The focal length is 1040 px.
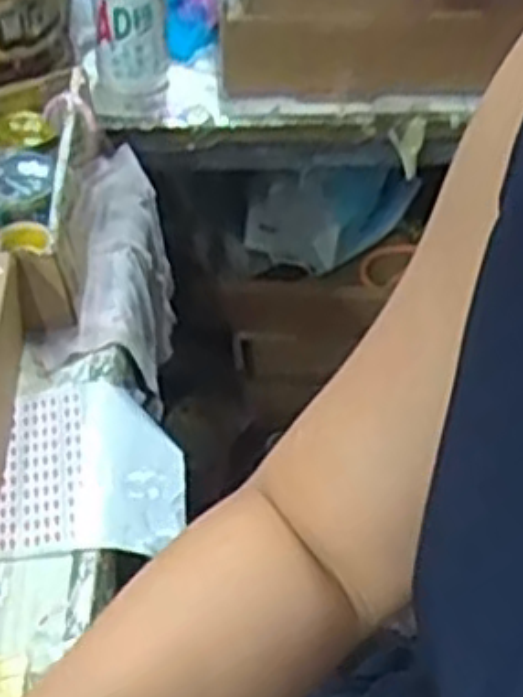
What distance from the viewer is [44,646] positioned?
43.6cm

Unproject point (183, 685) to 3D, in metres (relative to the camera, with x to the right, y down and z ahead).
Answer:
(-0.025, 0.106, 0.316)

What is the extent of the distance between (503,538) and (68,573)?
0.251 meters

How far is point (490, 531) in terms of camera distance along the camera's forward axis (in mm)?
281

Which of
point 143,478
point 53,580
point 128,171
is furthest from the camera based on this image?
point 128,171

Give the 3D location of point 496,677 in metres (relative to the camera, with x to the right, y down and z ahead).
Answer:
(0.066, 0.092, 0.282)

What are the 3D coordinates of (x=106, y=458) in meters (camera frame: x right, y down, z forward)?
(-0.079, 0.056, 0.525)

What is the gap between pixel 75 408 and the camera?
21.37 inches

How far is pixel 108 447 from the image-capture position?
1.741ft

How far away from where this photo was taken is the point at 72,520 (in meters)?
0.489

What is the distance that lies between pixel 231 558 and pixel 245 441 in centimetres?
67.4

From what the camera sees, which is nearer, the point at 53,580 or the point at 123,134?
the point at 53,580

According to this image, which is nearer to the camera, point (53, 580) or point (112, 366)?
point (53, 580)

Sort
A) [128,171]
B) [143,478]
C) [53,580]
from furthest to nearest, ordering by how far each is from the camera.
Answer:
[128,171]
[143,478]
[53,580]

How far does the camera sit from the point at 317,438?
37.0 cm

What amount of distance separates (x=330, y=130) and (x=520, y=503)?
1.736 ft

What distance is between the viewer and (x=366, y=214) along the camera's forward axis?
1.060m

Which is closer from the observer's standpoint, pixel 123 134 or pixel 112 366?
pixel 112 366

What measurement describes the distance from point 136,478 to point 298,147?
1.086 ft

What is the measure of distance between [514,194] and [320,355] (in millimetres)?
710

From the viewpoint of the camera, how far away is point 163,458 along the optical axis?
0.535m

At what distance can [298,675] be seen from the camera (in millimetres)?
366

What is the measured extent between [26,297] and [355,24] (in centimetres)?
31.2
